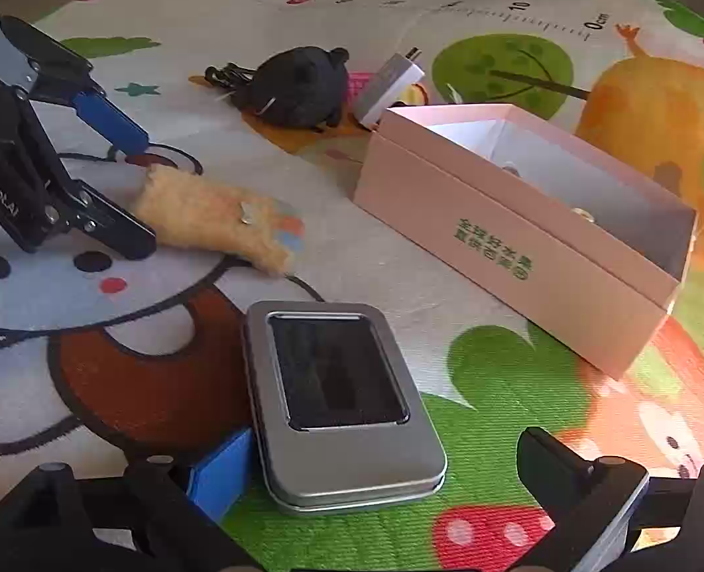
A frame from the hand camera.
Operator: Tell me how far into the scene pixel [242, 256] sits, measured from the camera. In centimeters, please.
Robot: 23.6 centimetres
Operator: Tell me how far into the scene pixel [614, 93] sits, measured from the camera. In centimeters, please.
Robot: 42.9 centimetres
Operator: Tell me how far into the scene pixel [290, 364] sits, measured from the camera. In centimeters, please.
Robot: 15.2 centimetres
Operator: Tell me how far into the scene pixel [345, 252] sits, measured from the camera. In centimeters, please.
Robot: 27.5 centimetres
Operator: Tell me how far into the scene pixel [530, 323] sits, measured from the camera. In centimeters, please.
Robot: 26.4 centimetres
